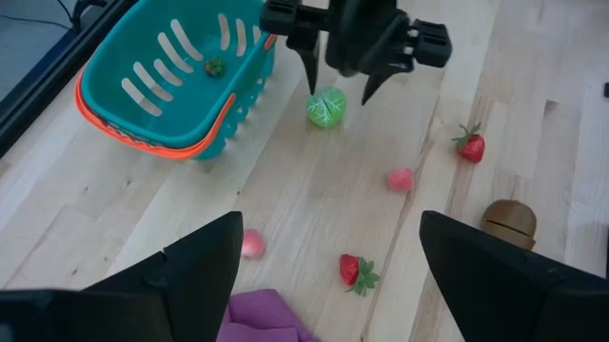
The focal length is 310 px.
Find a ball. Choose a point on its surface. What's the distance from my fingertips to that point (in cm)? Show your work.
Where the fingertips would meet: at (335, 227), depth ≈ 11.0 cm
Ball: at (328, 106), depth ≈ 37.5 cm
Ahead = object depth − fingertip depth = 37.5 − 11.0 = 26.5 cm
Right of the fingertips ≈ 1.6 cm
Down from the fingertips ≈ -10.1 cm
Total distance = √(ahead² + right² + down²) = √(26.5² + 1.6² + (-10.1)²) = 28.4 cm
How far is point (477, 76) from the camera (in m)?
0.441
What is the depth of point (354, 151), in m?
0.395
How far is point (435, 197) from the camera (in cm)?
37.2
